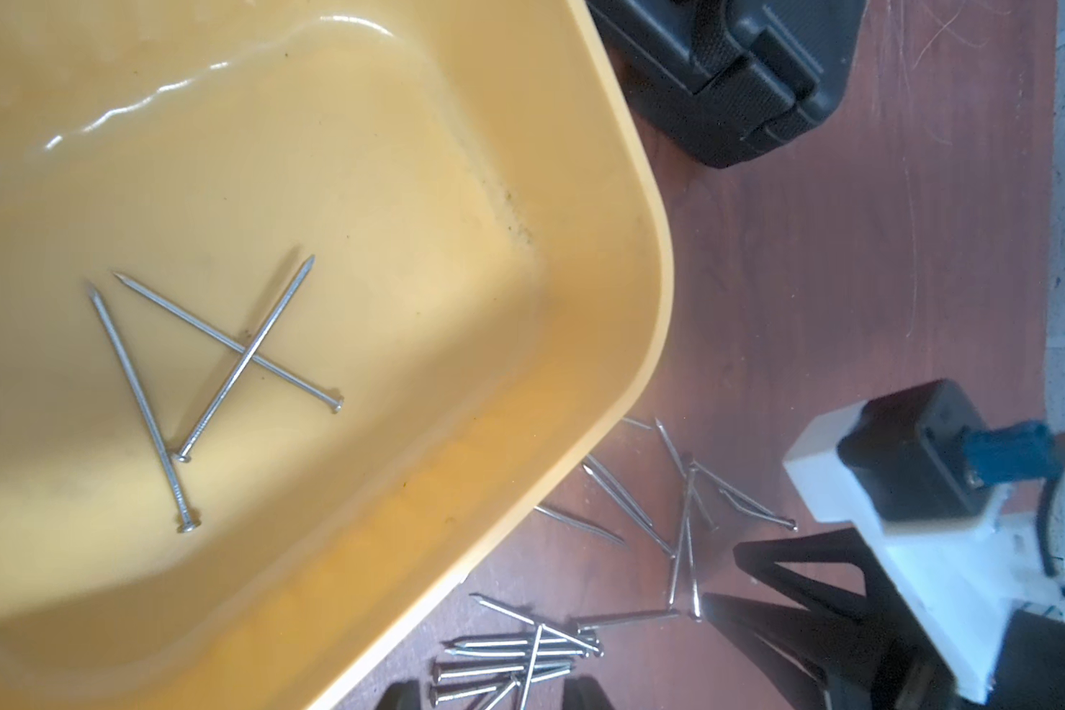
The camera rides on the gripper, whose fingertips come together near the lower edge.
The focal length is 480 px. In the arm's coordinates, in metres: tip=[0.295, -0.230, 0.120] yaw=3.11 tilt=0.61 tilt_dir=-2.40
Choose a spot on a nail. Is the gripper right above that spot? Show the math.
Nail: at (182, 505)
Going straight down, the gripper lands at: (431, 617)
Offset right in the image ≈ -0.062 m
Offset up in the image ≈ 0.022 m
Image right, in the arm's axes = (cos(yaw), sin(yaw)) = (cos(3.11), sin(3.11)) = (-1.000, 0.032)
Image up, in the arm's axes = (-sin(yaw), cos(yaw)) = (-0.032, -1.000)
Move = offset right × image right + offset up × image up = -0.062 × (-1.000, 0.032) + 0.022 × (-0.032, -1.000) = (0.061, -0.024) m
Target = tip + move = (0.295, -0.230) + (0.061, -0.024) = (0.356, -0.254) m
Length of the move = √(0.061² + (-0.024)²) = 0.066 m
Lined up (within 0.02 m)? 0.066 ≥ 0.02, so no
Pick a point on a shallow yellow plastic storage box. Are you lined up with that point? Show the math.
Shallow yellow plastic storage box: at (76, 667)
Going straight down, the gripper lands at: (431, 617)
Offset right in the image ≈ -0.091 m
Offset up in the image ≈ -0.022 m
Image right, in the arm's axes = (cos(yaw), sin(yaw)) = (cos(3.11), sin(3.11)) = (-1.000, 0.032)
Image up, in the arm's axes = (-sin(yaw), cos(yaw)) = (-0.032, -1.000)
Move = offset right × image right + offset up × image up = -0.091 × (-1.000, 0.032) + (-0.022) × (-0.032, -1.000) = (0.092, 0.019) m
Target = tip + move = (0.295, -0.230) + (0.092, 0.019) = (0.387, -0.211) m
Length of the move = √(0.092² + 0.019²) = 0.094 m
Lined up (within 0.02 m)? 0.094 ≥ 0.02, so no
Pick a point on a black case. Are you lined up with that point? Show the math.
Black case: at (739, 49)
Going straight down, the gripper lands at: (431, 617)
Offset right in the image ≈ 0.120 m
Offset up in the image ≈ 0.172 m
Image right, in the arm's axes = (cos(yaw), sin(yaw)) = (cos(3.11), sin(3.11)) = (-1.000, 0.032)
Image up, in the arm's axes = (-sin(yaw), cos(yaw)) = (-0.032, -1.000)
Move = offset right × image right + offset up × image up = 0.120 × (-1.000, 0.032) + 0.172 × (-0.032, -1.000) = (-0.126, -0.168) m
Target = tip + move = (0.295, -0.230) + (-0.126, -0.168) = (0.169, -0.398) m
Length of the move = √((-0.126)² + (-0.168)²) = 0.210 m
Lined up (within 0.02 m)? 0.210 ≥ 0.02, so no
